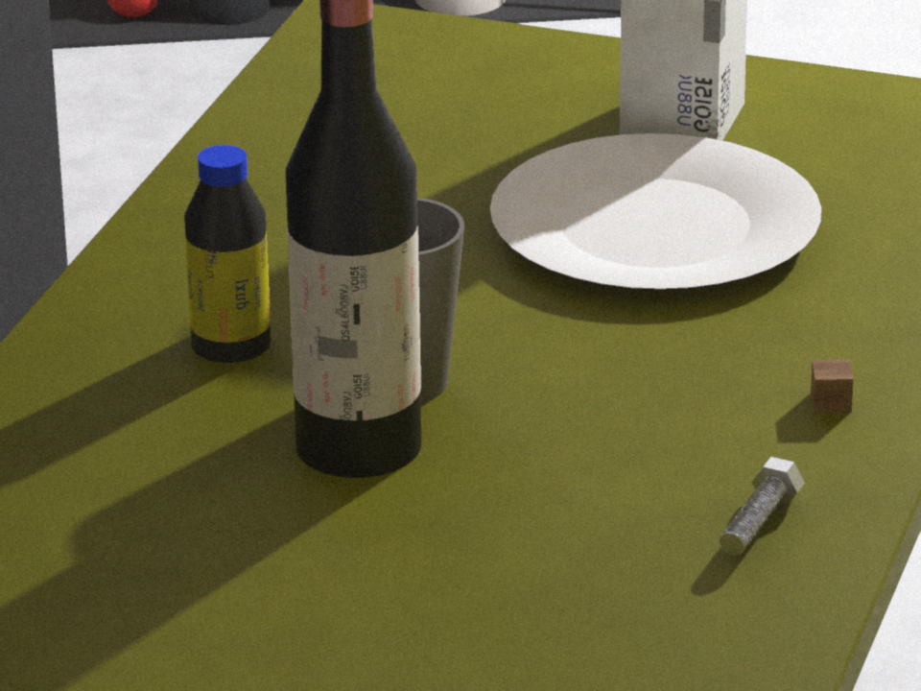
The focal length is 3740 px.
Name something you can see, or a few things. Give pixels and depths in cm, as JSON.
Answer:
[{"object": "block", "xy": [832, 386], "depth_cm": 227.1}, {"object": "bolt", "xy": [762, 503], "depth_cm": 215.6}]

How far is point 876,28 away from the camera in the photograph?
13.901 ft

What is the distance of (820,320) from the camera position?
2378 mm

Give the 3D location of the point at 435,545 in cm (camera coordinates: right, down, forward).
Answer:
(-1.5, 11.5, 215.5)

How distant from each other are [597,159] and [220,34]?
5.686 feet

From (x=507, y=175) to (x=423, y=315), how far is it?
0.29 m

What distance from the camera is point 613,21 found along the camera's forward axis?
13.976ft

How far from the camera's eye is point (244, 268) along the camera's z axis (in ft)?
7.58

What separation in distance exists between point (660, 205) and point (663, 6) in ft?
0.47

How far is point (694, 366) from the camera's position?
2.33m

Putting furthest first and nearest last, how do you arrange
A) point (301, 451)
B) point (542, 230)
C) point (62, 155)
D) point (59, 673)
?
point (62, 155) > point (542, 230) > point (301, 451) > point (59, 673)

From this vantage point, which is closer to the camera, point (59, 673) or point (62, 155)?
point (59, 673)

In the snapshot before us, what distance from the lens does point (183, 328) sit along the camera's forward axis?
93.60 inches

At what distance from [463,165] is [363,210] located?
1.459 ft

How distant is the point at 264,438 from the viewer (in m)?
2.26

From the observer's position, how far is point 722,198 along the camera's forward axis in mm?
2515

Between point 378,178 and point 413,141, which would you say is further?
point 413,141

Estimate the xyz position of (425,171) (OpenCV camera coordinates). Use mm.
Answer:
(-24, -119, 2563)
